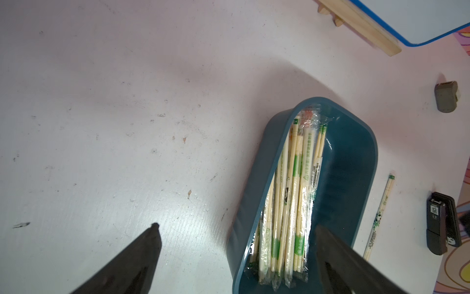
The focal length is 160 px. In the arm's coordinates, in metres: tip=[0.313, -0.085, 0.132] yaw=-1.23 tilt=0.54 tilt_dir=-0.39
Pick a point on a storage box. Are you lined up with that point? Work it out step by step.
Storage box: at (356, 157)
Where the gripper would land: (200, 181)
Gap right in the picture ≈ 0.228 m
Gap up in the picture ≈ 0.020 m
Picture right, in the arm's axes = (cos(yaw), sin(yaw)) = (cos(-1.23), sin(-1.23)) = (0.334, -0.942)
Picture up, in the arm's axes = (-sin(yaw), cos(yaw)) = (0.942, 0.334)
Move = gap right · picture right + gap up · picture up = 0.228 · (0.334, -0.942) + 0.020 · (0.942, 0.334) = (0.095, -0.208) m
Target = tip + move = (0.313, -0.085) + (0.095, -0.208) = (0.408, -0.293) m
Distance to move = √(0.095² + (-0.208)²) = 0.229 m
Lined up (within 0.02 m)? 0.229 ≥ 0.02, so no
